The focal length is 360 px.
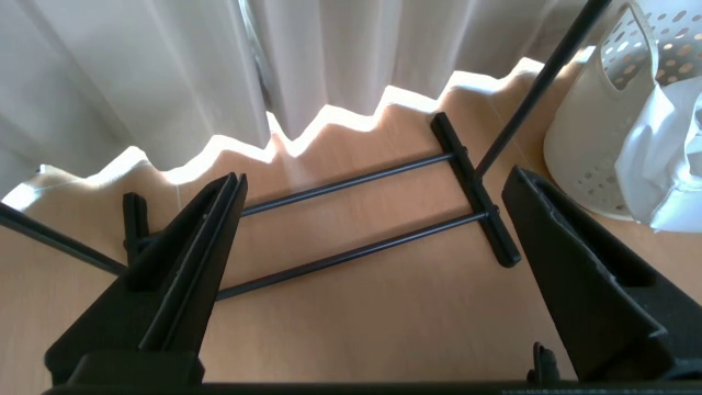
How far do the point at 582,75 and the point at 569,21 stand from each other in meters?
0.257

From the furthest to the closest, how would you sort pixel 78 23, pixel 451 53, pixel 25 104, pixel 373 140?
1. pixel 373 140
2. pixel 451 53
3. pixel 25 104
4. pixel 78 23

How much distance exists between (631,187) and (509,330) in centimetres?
34.4

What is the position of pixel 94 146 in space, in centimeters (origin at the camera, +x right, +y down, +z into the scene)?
(-55.2, -11.2, 77.7)

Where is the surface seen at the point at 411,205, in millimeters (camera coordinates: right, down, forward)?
(150, 18, 838)

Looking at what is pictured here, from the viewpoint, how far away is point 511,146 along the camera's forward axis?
3.021 ft

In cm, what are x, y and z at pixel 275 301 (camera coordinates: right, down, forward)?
(-14.7, 21.3, 73.7)

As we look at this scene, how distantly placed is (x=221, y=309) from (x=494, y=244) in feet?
1.957

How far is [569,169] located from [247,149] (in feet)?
2.499

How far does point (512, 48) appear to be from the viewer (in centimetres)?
89.3

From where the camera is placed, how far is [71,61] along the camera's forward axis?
1.829 feet

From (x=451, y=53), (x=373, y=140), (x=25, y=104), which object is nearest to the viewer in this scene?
(x=25, y=104)

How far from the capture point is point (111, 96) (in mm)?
617

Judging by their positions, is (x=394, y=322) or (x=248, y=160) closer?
(x=394, y=322)

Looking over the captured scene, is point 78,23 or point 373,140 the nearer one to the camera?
point 78,23

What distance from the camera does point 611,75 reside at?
0.671 meters

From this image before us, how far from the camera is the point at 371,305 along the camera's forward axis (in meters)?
0.735

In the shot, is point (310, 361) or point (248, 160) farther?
point (248, 160)

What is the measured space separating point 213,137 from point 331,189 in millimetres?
319

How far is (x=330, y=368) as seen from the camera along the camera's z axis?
0.682 metres

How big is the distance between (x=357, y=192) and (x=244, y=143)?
0.303m

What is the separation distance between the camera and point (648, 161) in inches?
21.59

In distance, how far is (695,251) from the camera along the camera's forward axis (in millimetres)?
777
